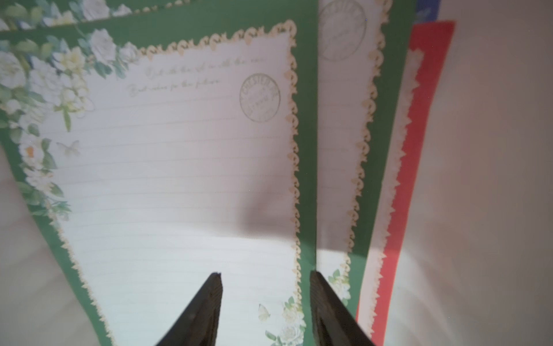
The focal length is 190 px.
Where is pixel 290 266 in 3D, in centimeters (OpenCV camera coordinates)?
(1.5, 5.5, 12.2)

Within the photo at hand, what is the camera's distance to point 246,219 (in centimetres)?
11.6

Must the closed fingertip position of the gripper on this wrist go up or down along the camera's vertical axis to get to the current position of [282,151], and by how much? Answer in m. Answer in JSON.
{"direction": "up", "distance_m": 0.061}

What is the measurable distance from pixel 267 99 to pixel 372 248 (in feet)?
0.312

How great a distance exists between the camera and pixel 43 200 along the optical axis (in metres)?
0.120

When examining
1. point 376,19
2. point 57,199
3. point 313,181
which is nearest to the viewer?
point 376,19

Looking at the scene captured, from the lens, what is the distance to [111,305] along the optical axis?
0.153 meters

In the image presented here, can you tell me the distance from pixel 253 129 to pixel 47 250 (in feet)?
0.497

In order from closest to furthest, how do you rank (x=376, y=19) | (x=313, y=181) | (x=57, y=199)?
(x=376, y=19)
(x=313, y=181)
(x=57, y=199)

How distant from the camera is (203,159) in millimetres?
106

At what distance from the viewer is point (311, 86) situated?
3.47 inches

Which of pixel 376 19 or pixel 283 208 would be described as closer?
pixel 376 19

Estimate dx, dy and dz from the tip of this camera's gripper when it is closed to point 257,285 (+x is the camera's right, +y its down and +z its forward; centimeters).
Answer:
(-0.7, 2.1, 3.6)

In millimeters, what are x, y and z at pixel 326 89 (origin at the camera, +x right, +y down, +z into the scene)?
(27, -35, 88)

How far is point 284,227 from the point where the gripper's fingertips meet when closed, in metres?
0.030

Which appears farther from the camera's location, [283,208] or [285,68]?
[283,208]

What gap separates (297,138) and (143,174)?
3.55 inches

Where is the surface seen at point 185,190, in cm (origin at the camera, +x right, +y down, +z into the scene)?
(-4.8, 1.0, 11.4)

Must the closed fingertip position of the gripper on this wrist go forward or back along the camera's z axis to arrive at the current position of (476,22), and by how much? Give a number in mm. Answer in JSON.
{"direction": "back", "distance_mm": 26}

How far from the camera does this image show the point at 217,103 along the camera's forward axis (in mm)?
95

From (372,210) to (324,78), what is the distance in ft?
0.220

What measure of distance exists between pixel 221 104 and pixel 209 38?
0.085 feet

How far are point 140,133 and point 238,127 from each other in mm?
54

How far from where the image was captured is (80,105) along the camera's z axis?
10.4 cm

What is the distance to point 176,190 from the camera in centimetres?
11.4

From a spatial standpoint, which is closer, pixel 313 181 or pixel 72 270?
pixel 313 181

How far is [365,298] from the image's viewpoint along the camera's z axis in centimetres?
11.9
